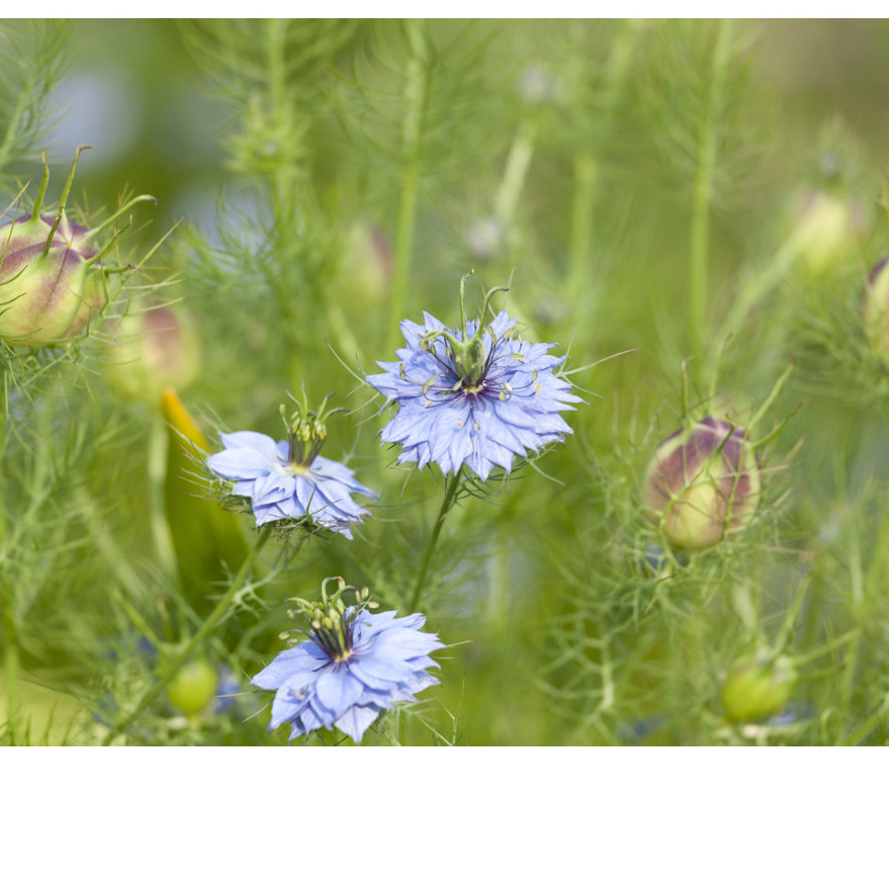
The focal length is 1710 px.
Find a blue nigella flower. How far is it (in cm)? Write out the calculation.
Pixel: (471, 395)
Endpoints: (367, 380), (581, 399)
Apparent span = √((581 - 367)² + (399 - 380)²) = 215 px
True span ≈ 4.0 cm
Depth = focal length × true span / apparent span = 1710 × 4.0 / 215 = 31.8 cm
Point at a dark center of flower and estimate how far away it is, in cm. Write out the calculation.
Pixel: (333, 619)
Endpoints: (334, 662), (335, 576)
Apparent span = √((335 - 334)² + (662 - 576)²) = 86 px
True span ≈ 1.6 cm
Depth = focal length × true span / apparent span = 1710 × 1.6 / 86 = 31.8 cm
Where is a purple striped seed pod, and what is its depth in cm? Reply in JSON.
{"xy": [37, 280], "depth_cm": 33.5}
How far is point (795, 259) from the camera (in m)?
0.494
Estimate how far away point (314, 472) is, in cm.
33.0
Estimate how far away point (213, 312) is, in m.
0.475
